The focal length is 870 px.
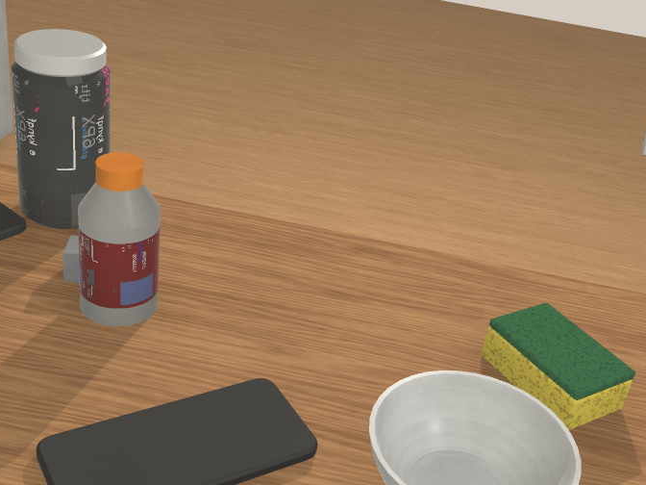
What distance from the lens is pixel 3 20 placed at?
96.89 inches

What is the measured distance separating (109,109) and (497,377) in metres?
0.354

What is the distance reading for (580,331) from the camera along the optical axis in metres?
0.600

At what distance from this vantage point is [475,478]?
0.507 meters

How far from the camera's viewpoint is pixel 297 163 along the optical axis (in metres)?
2.711

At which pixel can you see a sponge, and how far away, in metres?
(558,364), 0.564 metres

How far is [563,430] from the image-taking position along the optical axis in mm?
493

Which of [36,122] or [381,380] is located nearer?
[381,380]

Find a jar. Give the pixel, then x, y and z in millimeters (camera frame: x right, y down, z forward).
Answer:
(59, 121), at (-193, -88, 640)

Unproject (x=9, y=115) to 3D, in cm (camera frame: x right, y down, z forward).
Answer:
(-93.2, -37.6, 260.6)

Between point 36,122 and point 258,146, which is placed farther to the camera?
point 258,146

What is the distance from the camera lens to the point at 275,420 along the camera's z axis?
1.716 feet

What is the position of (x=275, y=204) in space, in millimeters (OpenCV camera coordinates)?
(-135, -108, 2463)

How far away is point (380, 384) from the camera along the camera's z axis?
57.6cm

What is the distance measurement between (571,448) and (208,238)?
346 millimetres

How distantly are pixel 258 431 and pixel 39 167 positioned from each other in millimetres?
283

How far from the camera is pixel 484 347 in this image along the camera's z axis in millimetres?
610

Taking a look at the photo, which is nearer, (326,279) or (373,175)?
(326,279)

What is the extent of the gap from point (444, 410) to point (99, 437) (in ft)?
0.668
